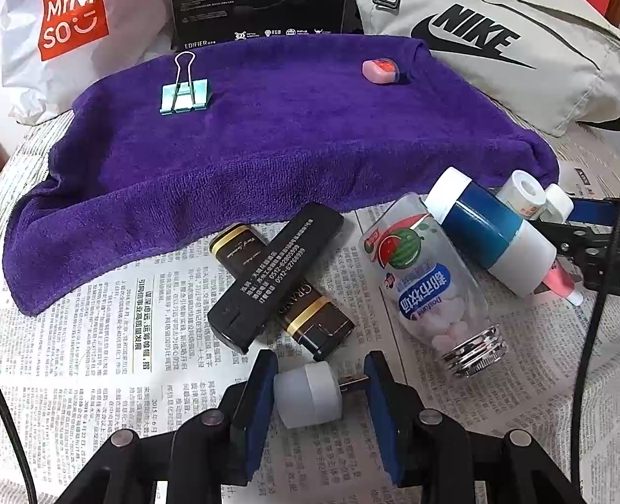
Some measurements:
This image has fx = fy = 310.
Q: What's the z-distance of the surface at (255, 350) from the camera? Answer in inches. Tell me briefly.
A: The surface at (255, 350) is at a depth of 5 inches.
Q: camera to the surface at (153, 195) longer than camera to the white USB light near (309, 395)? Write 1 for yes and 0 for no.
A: 1
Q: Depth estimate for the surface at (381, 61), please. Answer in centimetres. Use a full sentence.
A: The surface at (381, 61) lies at roughly 25 centimetres from the camera.
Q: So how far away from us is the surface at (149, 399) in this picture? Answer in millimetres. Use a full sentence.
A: The camera sees the surface at (149, 399) at a depth of 108 millimetres.
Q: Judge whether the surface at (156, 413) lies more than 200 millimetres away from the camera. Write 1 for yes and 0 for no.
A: 0
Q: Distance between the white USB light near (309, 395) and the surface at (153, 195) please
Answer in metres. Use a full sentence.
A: In the real scene, the white USB light near (309, 395) and the surface at (153, 195) are separated by 0.11 metres, point to point.
